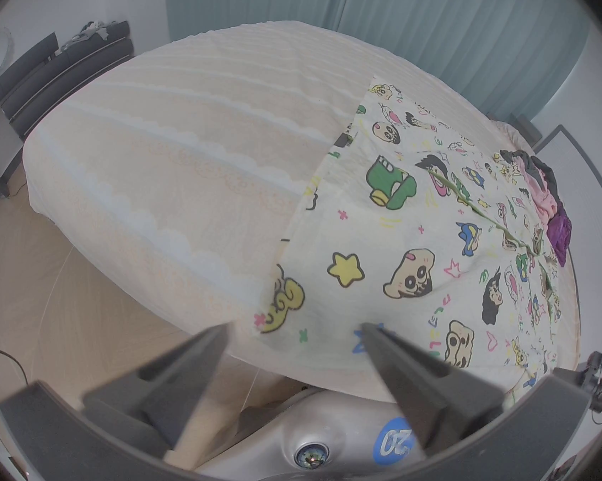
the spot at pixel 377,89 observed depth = 26.8 centimetres
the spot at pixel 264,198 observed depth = 12.1 centimetres
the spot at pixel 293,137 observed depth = 15.8 centimetres
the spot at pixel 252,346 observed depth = 9.9 centimetres
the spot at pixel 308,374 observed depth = 11.0 centimetres
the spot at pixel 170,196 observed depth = 10.7 centimetres
